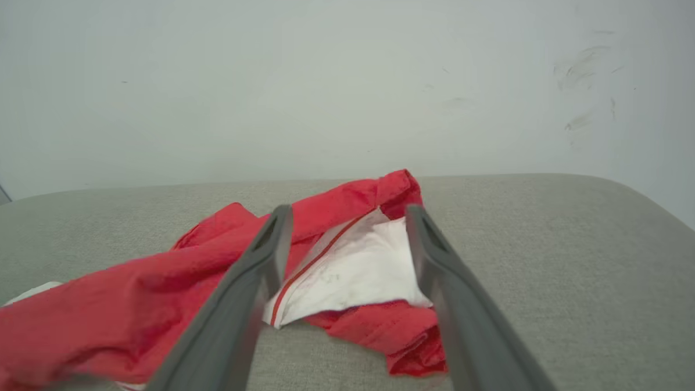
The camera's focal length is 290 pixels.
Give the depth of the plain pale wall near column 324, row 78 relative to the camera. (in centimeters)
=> 51.3 centimeters
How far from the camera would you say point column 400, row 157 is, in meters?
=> 0.566 meters
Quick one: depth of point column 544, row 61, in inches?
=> 17.7 inches
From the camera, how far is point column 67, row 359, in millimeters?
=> 173 millimeters
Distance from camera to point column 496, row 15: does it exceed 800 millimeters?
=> no
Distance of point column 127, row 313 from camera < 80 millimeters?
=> no
